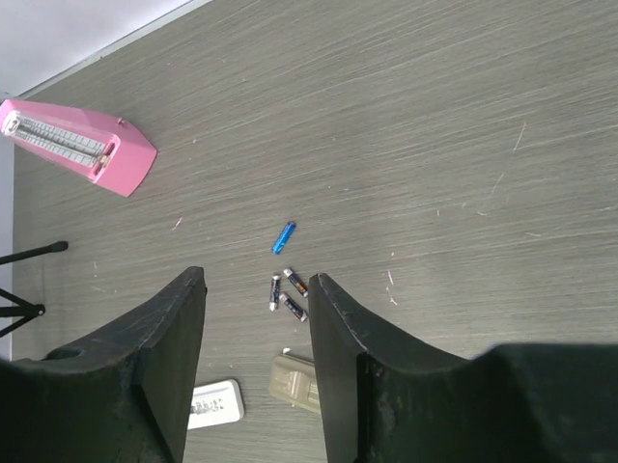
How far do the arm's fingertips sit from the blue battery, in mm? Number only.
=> 363
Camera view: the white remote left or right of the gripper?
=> left
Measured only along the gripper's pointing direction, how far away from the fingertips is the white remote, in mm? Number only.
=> 77
